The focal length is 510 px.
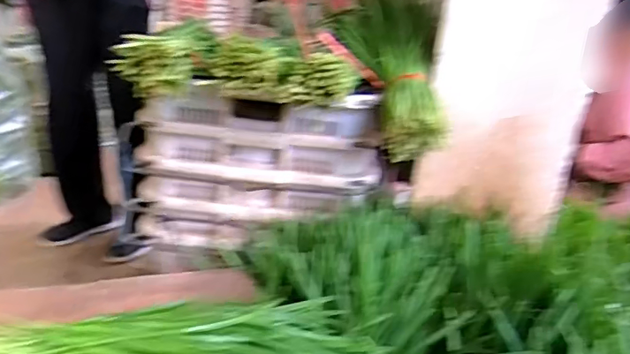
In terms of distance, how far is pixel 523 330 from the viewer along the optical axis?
0.716 m

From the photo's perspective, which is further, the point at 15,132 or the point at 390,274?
the point at 15,132

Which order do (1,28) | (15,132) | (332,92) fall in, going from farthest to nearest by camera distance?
(1,28)
(15,132)
(332,92)

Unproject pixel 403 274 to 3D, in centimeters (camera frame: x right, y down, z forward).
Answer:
(14.2, 15.6, 82.4)

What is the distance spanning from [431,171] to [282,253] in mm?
325

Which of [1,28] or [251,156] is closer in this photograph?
[251,156]

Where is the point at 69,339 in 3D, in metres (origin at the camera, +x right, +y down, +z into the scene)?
(-0.269, 0.178, 0.566)

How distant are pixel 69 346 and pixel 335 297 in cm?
38.7

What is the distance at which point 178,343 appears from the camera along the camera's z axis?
585mm

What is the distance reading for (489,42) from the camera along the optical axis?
34.03 inches

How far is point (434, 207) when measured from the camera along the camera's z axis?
3.197ft

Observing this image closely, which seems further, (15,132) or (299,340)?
(15,132)

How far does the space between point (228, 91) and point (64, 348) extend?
435 mm

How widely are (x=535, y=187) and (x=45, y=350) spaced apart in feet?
2.587

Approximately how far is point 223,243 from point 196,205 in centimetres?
9.0

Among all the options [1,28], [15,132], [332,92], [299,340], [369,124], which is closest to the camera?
[299,340]

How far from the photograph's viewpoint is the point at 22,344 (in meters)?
0.557

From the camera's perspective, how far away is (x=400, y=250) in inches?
33.41

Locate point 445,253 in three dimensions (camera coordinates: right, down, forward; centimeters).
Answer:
(21.5, 12.7, 84.4)

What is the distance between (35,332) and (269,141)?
0.496 metres

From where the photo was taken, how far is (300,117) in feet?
3.053

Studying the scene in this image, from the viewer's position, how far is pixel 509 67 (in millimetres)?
862

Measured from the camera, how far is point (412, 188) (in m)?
0.976
